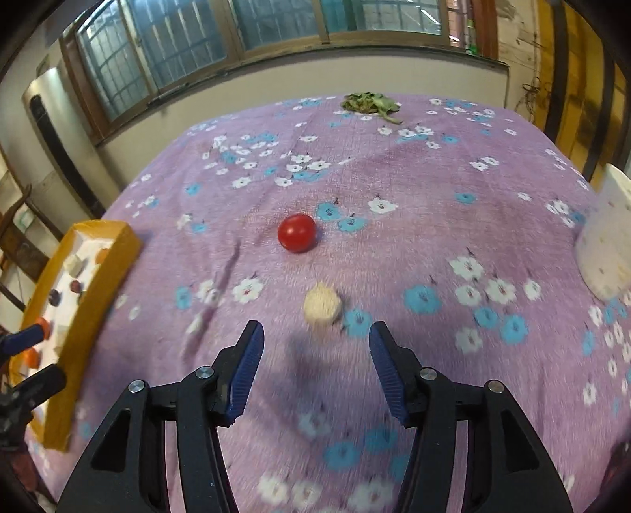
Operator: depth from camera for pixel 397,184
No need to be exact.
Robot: Approx. 23 cm
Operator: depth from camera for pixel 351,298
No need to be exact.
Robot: Approx. 17 cm
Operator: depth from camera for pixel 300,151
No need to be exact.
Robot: Approx. 31 cm
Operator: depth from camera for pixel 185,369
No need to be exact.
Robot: Approx. 15 cm
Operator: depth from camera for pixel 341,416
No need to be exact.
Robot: Approx. 12 cm
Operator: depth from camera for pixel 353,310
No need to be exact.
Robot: Approx. 16 cm
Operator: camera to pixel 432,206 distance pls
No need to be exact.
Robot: Approx. 20 cm
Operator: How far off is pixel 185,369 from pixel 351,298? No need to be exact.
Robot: Approx. 13 cm
